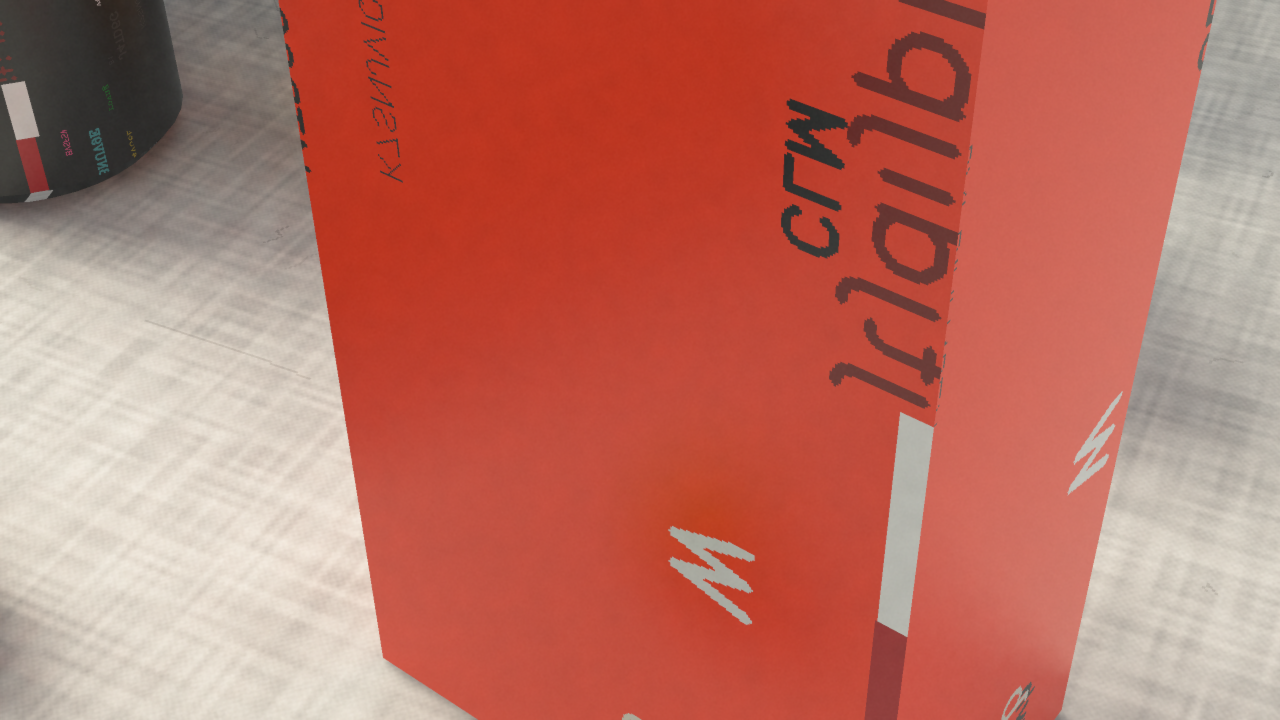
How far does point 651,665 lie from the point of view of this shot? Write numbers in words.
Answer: Twenty-five centimetres
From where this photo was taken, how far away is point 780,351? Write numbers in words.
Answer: Twenty centimetres
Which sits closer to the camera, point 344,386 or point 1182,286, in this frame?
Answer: Point 344,386
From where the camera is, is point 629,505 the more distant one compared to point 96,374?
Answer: No
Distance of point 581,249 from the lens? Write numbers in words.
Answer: Twenty-one centimetres
